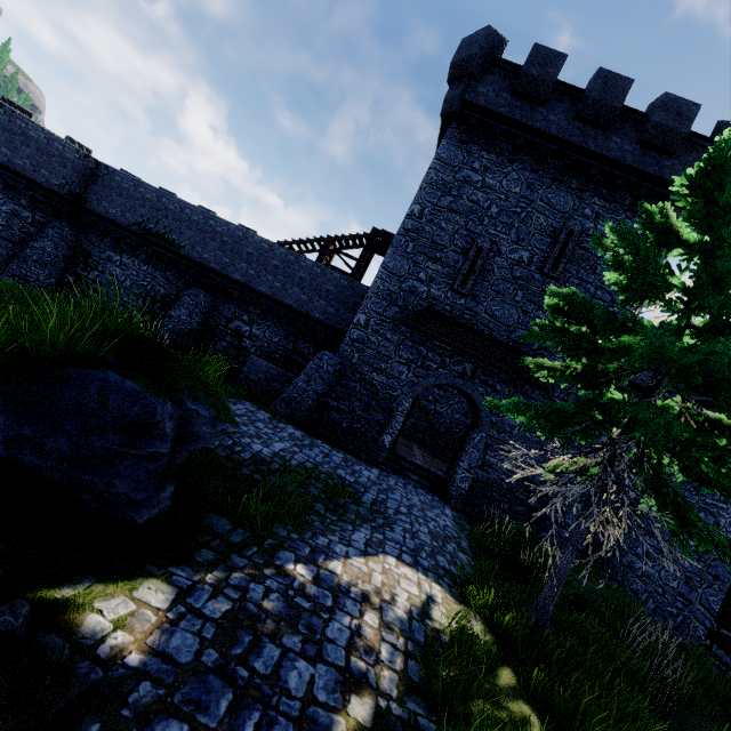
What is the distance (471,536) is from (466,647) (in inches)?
245

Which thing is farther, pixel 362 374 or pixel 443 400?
pixel 443 400

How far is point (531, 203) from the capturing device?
47.3ft

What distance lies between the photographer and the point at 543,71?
44.8 ft

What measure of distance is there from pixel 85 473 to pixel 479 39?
60.7 feet

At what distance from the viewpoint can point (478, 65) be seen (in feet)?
46.2

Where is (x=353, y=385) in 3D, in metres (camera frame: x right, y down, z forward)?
(-0.47, 0.79, 14.43)

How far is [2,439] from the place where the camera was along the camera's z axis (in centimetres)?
342

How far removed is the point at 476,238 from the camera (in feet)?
47.5

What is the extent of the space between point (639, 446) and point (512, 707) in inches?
176

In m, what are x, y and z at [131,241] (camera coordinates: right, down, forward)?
(-12.27, -6.51, 19.20)

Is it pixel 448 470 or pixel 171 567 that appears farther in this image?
pixel 448 470

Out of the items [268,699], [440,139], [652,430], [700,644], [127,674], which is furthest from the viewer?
[440,139]

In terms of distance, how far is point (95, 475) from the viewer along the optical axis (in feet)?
12.0

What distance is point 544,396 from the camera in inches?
550

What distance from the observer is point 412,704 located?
365cm

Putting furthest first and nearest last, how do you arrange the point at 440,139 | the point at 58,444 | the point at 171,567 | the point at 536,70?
the point at 440,139
the point at 536,70
the point at 171,567
the point at 58,444

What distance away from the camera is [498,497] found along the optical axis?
542 inches

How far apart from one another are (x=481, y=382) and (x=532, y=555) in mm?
6443

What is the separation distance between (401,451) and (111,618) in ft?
44.4

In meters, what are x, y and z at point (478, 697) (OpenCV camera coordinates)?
(1.29, 3.81, 4.20)

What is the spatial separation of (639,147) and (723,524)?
13.5 metres

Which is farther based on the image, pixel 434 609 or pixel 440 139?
pixel 440 139
